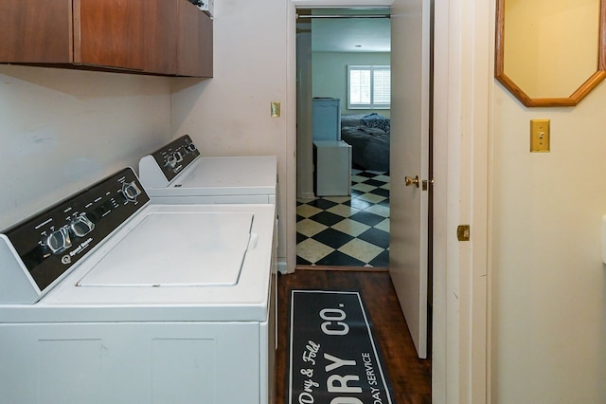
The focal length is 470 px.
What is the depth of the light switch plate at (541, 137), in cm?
133.3
